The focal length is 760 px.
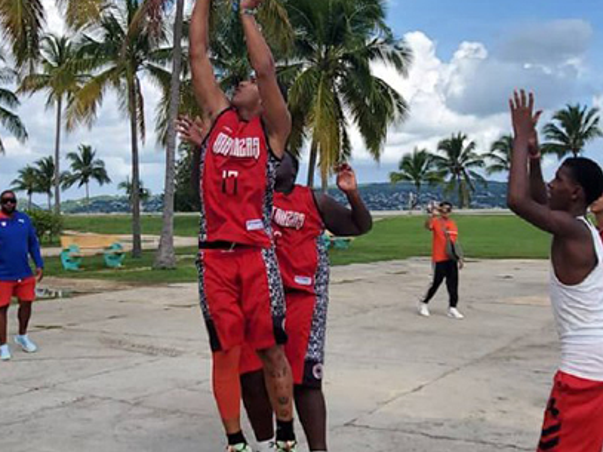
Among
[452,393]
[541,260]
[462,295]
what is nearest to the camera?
[452,393]

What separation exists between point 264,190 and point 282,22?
1754 cm

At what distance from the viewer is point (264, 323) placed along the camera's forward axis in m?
3.84

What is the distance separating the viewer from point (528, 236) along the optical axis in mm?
38763

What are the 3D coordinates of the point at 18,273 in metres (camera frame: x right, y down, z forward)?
(-3.13, 0.52, 8.33)

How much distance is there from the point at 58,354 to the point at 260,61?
5.45m

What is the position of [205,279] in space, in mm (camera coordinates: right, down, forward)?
(-490, 269, 3864)

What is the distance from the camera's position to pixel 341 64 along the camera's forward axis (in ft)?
86.4

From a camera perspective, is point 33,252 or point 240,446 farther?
point 33,252

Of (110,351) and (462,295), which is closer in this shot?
(110,351)

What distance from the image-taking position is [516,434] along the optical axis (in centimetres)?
532

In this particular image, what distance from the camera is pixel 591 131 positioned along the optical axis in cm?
6980

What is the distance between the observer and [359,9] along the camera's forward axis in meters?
25.8

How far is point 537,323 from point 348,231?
6.92 metres

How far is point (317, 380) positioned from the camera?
4.17 meters

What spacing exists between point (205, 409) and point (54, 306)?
7.26 meters

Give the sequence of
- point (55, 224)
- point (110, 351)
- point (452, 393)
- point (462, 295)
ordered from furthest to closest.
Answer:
point (55, 224)
point (462, 295)
point (110, 351)
point (452, 393)

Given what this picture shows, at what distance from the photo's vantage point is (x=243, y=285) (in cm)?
383

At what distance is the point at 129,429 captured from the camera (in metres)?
5.38

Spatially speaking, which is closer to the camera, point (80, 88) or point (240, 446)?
point (240, 446)

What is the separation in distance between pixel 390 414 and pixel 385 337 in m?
3.70

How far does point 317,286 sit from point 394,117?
79.8 ft

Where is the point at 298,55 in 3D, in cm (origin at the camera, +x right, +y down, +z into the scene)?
(-11, -599, 2647)
